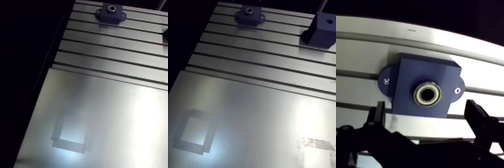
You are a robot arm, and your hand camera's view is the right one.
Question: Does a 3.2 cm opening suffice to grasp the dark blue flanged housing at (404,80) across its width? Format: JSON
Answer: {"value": false}

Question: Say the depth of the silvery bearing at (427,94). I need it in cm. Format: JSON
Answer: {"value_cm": 20.4}

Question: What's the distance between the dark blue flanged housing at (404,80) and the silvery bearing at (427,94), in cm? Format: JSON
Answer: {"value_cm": 3.4}

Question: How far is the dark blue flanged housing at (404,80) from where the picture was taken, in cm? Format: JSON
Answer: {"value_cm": 19.8}

